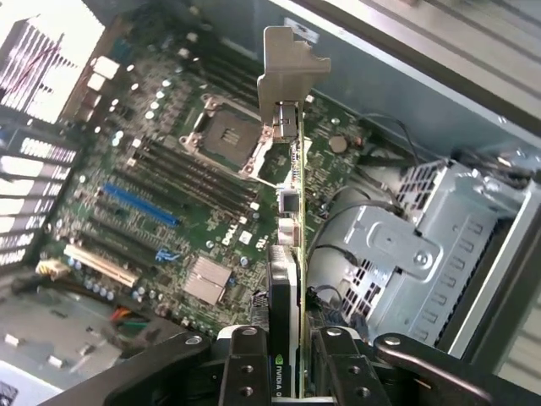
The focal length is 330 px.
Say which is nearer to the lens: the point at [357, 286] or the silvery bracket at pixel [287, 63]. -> The silvery bracket at pixel [287, 63].
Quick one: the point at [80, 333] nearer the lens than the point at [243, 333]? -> No.
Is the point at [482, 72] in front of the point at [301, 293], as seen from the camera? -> No.
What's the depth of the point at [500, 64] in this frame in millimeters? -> 402 mm.
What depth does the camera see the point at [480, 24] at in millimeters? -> 404 mm.
